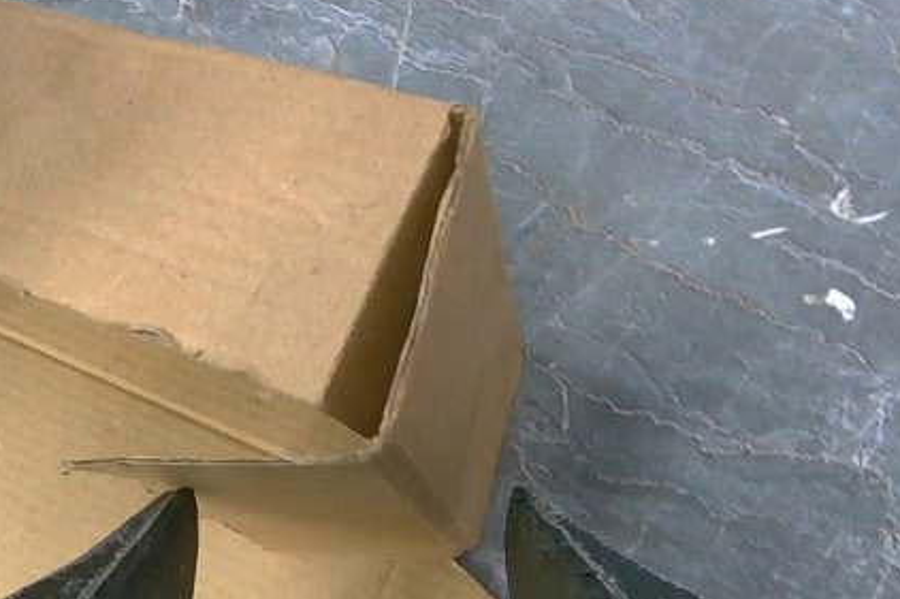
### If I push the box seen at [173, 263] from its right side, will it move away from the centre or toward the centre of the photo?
away from the centre

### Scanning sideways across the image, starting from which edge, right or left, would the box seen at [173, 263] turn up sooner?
left

